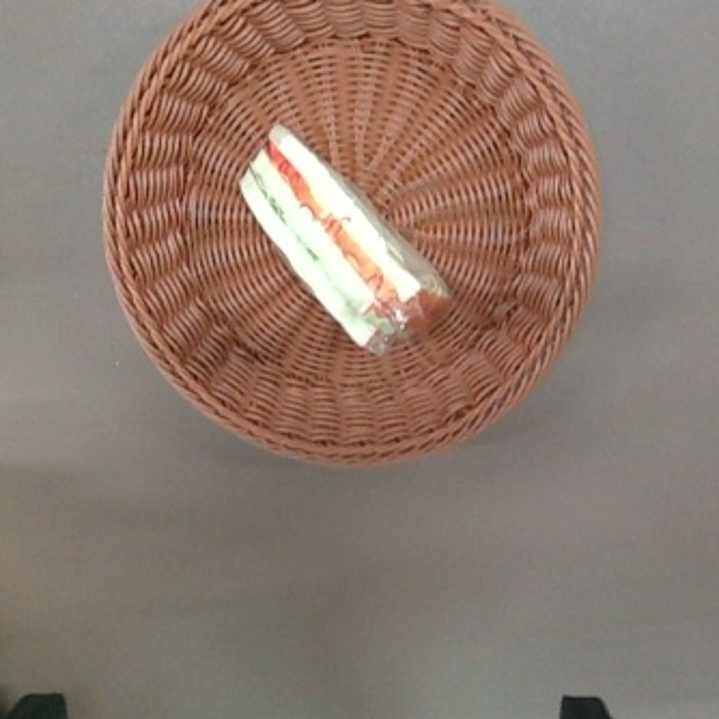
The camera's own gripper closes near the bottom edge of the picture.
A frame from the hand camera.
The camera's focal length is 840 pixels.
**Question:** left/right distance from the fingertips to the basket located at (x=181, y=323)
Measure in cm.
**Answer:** left 11.4

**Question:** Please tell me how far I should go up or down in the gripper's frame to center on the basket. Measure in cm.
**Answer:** up 6.5

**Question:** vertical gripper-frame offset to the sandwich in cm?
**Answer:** up 11.2

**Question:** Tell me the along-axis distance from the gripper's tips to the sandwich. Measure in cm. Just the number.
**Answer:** 30.9

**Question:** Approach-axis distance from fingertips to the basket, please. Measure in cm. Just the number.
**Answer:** 38.8

